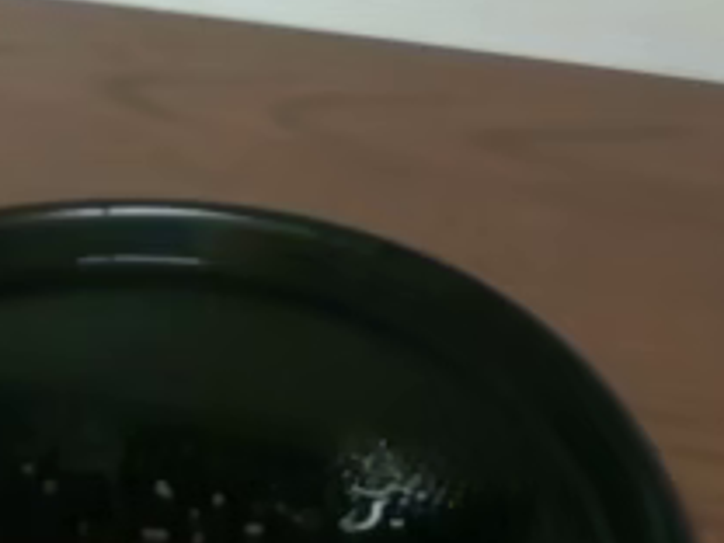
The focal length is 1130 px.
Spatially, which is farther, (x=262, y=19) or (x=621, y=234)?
(x=262, y=19)

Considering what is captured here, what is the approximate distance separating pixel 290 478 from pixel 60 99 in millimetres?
294

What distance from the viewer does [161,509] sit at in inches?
13.13

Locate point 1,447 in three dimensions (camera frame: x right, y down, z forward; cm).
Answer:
(-10.6, 5.2, 35.9)

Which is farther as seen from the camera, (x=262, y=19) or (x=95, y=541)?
(x=262, y=19)

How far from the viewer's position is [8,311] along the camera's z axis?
41.7 centimetres

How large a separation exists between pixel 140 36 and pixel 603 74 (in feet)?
0.83

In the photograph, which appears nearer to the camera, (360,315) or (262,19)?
(360,315)

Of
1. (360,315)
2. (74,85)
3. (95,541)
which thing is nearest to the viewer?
(95,541)

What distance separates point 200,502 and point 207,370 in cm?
6.0

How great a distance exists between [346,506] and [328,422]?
37 mm

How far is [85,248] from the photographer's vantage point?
1.412 feet

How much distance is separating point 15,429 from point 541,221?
0.705 ft

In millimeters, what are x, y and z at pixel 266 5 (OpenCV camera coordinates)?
(-52, -149, 639)

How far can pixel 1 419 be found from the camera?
0.37 m

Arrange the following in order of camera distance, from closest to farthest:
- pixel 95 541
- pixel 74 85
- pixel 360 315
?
1. pixel 95 541
2. pixel 360 315
3. pixel 74 85

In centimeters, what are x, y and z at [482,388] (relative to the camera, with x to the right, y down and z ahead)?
(4.0, 3.7, 36.7)

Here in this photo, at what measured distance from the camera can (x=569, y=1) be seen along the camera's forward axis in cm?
57.7

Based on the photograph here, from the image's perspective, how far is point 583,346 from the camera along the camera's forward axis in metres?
0.39

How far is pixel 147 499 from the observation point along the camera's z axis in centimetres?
33.8

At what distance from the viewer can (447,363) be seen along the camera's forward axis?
37.8cm

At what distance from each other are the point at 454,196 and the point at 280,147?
0.09 metres

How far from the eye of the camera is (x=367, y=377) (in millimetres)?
378
